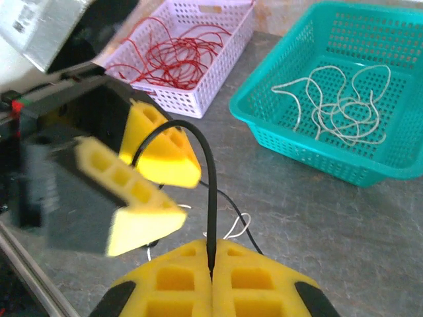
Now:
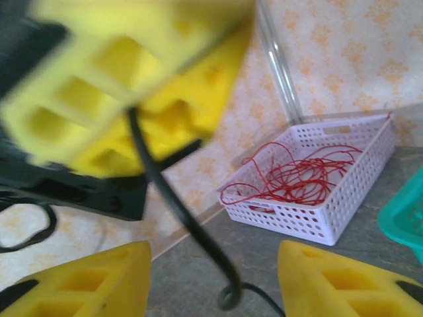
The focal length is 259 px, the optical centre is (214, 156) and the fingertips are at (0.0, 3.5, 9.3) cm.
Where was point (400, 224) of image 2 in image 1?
[241, 108]
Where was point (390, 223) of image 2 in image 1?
[236, 106]
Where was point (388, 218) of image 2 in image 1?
[235, 102]
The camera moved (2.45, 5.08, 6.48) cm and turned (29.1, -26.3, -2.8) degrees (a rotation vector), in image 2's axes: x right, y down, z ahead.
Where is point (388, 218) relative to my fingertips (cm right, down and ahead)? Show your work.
Match in image 1: (235, 102)
Lens distortion: small
Corrected for the turn = (235, 102) rotated by (-29.1, 26.3, 2.8) degrees = (375, 247)
Disparity in y = 247 - 218 = 29 px
Pixels from centre = 247 - 156 = 91 px
Depth = (focal length * move down - pixels from centre * move ahead) / disparity = (259 * 5.08 - 91 * 6.48) / 29 = (1315.72 - 589.68) / 29 = 726.04 / 29 = 25.0 cm
Right of the camera: about 17.1 cm
Down from the camera: about 6.2 cm
Offset = (right, down, depth) - fingertips = (17.1, 6.2, 25.0) - (0.0, 3.5, 9.3) = (17.1, 2.7, 15.7) cm
Between the fingers? no
